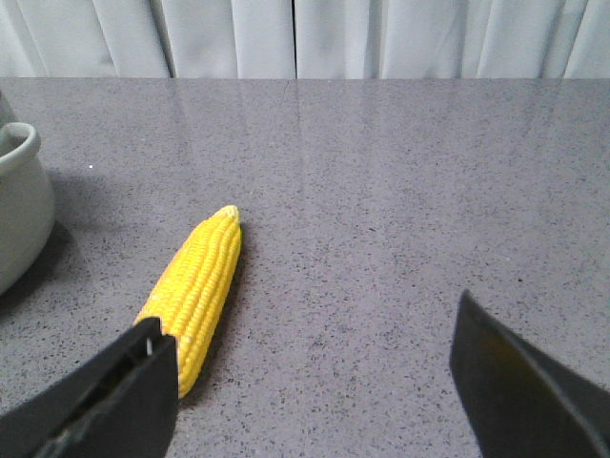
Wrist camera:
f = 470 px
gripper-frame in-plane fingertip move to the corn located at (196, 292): Left 0.075 meters and down 0.086 meters.
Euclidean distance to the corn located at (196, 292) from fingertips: 0.212 meters.
